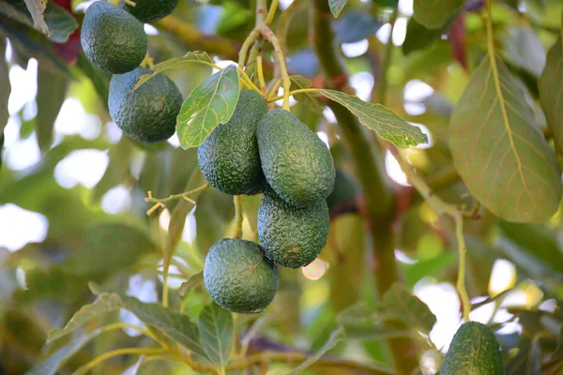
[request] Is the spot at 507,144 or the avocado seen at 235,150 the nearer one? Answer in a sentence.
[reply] Comparing the spot at 507,144 with the avocado seen at 235,150, the nearer to the camera is the avocado seen at 235,150.
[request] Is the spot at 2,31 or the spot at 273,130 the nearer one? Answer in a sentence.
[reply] Comparing the spot at 2,31 with the spot at 273,130, the nearer to the camera is the spot at 273,130.
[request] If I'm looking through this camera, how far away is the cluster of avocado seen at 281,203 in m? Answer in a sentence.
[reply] Along the camera's viewing axis, the cluster of avocado seen at 281,203 is 0.916 m out.
